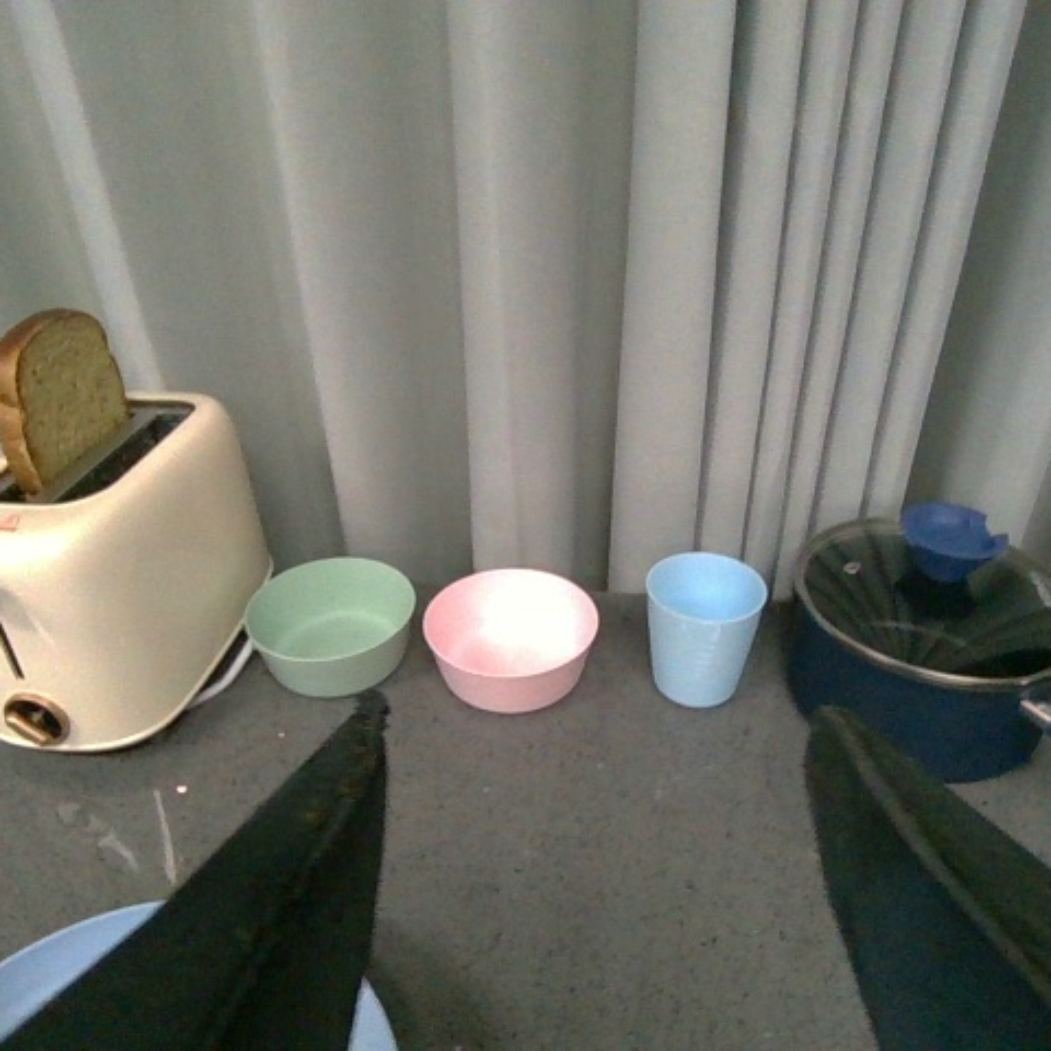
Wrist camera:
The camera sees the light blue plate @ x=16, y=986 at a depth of 38.0 centimetres.
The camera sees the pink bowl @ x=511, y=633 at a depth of 62.0 centimetres.
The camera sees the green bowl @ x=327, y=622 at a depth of 64.0 centimetres.
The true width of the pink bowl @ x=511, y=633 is 11.0 centimetres.
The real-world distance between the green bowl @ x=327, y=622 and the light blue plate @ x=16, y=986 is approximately 30.4 centimetres.
